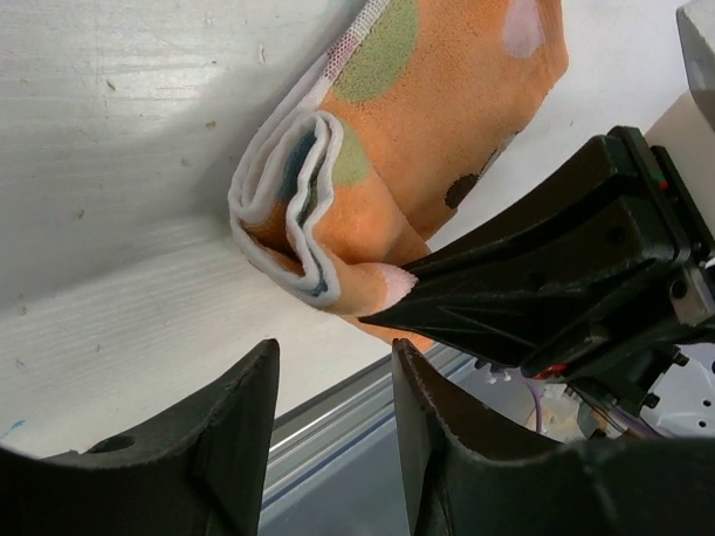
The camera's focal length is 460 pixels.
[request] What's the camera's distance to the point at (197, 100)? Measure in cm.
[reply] 14.7 cm from the camera.
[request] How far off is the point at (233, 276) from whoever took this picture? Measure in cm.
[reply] Roughly 19.7 cm from the viewpoint.
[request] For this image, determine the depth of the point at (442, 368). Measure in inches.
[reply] Its depth is about 17.3 in.
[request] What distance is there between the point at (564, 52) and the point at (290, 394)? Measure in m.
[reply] About 0.250 m, straight-line.
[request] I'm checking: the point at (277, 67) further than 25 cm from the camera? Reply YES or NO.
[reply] NO
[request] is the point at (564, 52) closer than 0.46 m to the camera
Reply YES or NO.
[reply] YES
